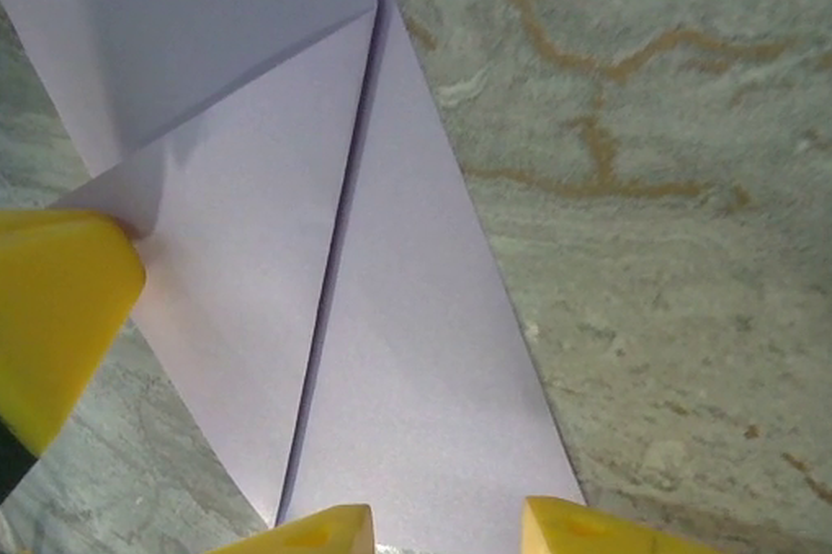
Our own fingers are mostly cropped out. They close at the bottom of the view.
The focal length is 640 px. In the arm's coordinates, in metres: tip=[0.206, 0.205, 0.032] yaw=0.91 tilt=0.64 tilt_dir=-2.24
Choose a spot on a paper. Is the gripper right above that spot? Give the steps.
Paper: pixel (201, 43)
Going straight down, the gripper lands at: (520, 456)
Gap right in the picture ~ -0.065 m
Gap up in the picture ~ 0.064 m
Picture right, in the arm's axes = (cos(yaw), sin(yaw)) = (cos(0.91), sin(0.91)) = (0.614, 0.790)
Picture up, in the arm's axes = (-sin(yaw), cos(yaw)) = (-0.790, 0.614)
Move = gap right * picture right + gap up * picture up = -0.065 * (0.614, 0.790) + 0.064 * (-0.790, 0.614) = (-0.090, -0.012) m
New position = tip + move = (0.206, 0.205) + (-0.090, -0.012) = (0.116, 0.193) m
Distance to move = sqrt((-0.090)**2 + (-0.012)**2) = 0.091 m
Lined up (within 0.02 m)? 0.091 >= 0.02, so no
